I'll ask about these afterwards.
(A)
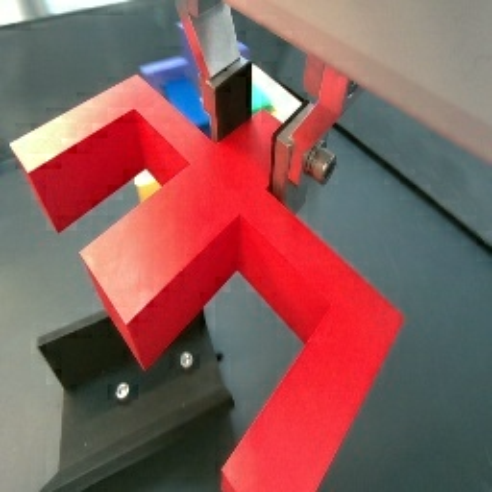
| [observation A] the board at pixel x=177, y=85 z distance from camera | 41.8 centimeters. |
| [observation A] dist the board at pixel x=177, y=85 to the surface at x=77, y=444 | 34.5 centimeters. |
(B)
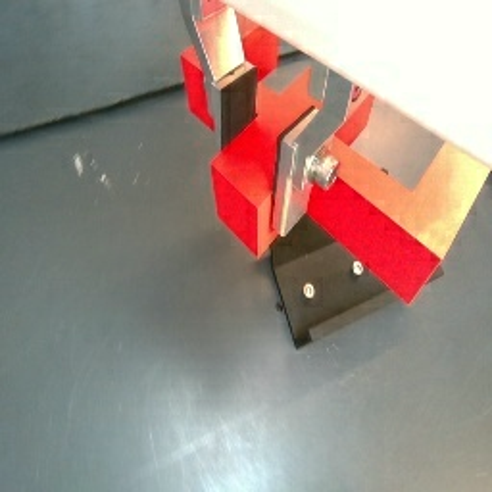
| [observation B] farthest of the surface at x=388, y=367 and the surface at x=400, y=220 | The surface at x=388, y=367. |
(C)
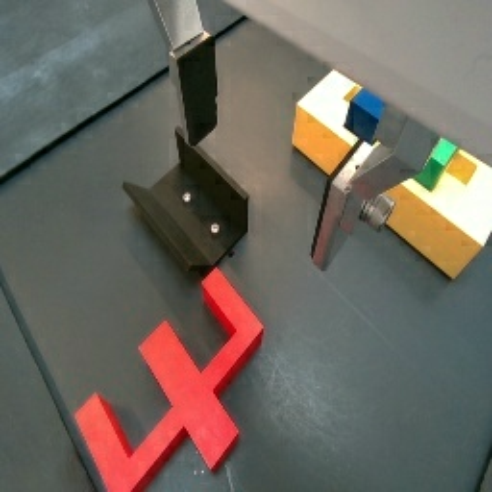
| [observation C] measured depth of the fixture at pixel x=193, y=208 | 36.6 centimeters. |
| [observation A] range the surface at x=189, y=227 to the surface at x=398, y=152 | 35.5 centimeters. |
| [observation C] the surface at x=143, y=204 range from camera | 33.1 centimeters. |
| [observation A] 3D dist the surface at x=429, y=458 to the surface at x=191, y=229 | 19.3 centimeters. |
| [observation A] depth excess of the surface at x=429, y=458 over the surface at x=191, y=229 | 7.7 centimeters. |
